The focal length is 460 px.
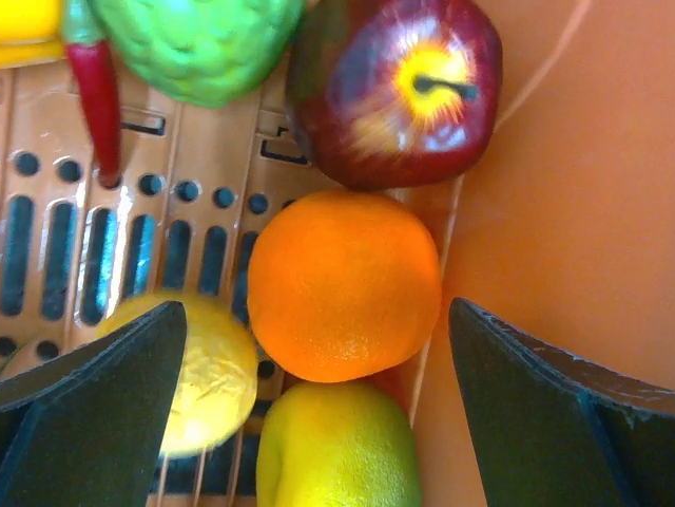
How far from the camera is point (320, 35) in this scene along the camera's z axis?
0.14m

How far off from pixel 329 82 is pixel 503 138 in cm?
6.5

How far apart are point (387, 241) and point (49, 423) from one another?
11.2 cm

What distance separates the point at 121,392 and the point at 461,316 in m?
0.09

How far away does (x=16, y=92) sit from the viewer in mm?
175

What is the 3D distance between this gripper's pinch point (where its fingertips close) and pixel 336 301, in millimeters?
8

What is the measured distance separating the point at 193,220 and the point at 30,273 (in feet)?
0.23

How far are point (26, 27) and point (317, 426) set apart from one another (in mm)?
164

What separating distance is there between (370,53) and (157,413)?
0.12 metres

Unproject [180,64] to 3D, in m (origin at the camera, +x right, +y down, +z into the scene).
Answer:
(-0.049, -0.059, 0.139)

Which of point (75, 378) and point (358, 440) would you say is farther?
point (358, 440)

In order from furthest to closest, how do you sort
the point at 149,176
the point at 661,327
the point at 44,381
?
the point at 149,176
the point at 661,327
the point at 44,381

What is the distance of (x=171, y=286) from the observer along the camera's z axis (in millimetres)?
204

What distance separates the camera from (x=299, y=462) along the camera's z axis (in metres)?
0.17

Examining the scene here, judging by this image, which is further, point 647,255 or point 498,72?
point 498,72

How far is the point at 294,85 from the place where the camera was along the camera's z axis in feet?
0.50

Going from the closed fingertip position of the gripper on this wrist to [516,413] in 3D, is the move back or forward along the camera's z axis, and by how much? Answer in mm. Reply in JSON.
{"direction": "back", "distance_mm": 51}

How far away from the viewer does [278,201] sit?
0.21 m

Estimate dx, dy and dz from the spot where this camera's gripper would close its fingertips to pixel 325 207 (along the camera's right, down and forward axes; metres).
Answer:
(0.003, -0.035, 0.014)

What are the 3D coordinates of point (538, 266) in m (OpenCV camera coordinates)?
(0.061, 0.004, 0.140)

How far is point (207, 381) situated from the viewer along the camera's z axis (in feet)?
0.51

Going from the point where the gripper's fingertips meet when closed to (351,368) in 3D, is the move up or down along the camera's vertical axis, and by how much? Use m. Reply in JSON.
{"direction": "down", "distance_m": 0.020}

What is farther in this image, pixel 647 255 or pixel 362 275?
pixel 362 275

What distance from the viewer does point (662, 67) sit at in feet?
0.36

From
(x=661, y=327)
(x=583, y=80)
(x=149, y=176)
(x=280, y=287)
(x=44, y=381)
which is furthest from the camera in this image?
(x=149, y=176)

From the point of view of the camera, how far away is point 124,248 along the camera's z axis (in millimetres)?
196

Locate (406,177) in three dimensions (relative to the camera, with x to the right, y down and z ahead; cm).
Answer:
(2.2, -2.5, 15.0)
